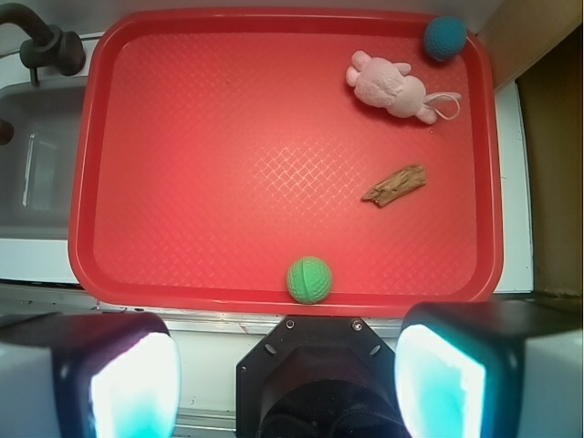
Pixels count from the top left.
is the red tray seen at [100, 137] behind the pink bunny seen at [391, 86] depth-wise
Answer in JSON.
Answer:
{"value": true}
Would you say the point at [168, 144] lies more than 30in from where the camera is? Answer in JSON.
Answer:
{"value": false}
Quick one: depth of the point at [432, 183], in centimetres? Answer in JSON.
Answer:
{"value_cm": 28.9}
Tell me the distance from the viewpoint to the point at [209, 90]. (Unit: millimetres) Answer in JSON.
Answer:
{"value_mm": 305}
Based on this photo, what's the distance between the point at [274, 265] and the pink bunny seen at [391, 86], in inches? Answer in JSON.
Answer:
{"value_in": 7.6}
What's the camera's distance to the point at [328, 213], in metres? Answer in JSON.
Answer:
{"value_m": 0.290}
